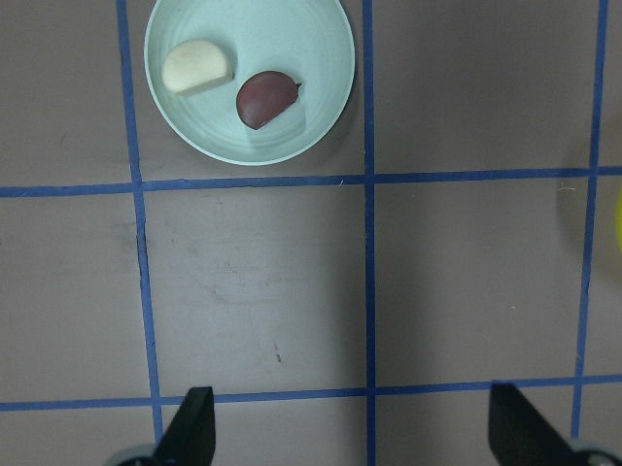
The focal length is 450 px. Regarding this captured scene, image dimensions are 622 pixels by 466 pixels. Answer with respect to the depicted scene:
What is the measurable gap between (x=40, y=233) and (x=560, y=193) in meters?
0.556

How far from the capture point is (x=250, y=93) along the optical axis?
41.7 cm

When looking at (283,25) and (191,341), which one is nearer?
(283,25)

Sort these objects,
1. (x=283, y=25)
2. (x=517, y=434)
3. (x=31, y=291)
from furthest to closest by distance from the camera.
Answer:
(x=31, y=291), (x=283, y=25), (x=517, y=434)

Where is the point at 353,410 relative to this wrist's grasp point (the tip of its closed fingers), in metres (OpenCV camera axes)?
(0.032, 0.146, 0.355)

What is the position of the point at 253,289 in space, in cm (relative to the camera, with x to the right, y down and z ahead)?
(-6.8, 6.3, 49.0)

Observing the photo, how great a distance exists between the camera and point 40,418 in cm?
50.3

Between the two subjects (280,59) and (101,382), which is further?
(101,382)

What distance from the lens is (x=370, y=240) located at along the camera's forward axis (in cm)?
48.6

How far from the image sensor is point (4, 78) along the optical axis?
447mm

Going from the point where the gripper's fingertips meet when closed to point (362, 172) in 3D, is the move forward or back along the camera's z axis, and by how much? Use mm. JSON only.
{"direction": "forward", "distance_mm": 314}

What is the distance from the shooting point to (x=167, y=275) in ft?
1.588

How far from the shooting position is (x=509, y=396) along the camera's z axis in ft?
0.440

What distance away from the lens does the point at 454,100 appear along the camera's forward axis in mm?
467

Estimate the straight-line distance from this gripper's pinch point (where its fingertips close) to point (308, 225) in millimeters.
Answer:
328

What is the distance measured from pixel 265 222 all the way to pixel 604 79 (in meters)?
0.386

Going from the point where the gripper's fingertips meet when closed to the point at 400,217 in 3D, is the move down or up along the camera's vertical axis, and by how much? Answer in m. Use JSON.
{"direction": "up", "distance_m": 0.074}

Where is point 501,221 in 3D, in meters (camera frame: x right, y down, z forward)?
(0.203, -0.011, 0.488)

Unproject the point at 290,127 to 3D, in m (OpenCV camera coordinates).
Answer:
(-0.026, -0.107, 0.461)

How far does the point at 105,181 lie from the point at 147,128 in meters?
0.070

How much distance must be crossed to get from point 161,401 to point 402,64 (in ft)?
1.475

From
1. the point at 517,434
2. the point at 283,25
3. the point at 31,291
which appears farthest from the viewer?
the point at 31,291

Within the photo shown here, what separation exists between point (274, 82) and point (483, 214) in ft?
0.851

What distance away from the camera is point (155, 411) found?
1.663 feet

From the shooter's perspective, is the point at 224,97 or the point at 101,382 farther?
the point at 101,382

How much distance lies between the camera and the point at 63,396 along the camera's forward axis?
1.641 feet

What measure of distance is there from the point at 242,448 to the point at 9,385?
0.881 feet
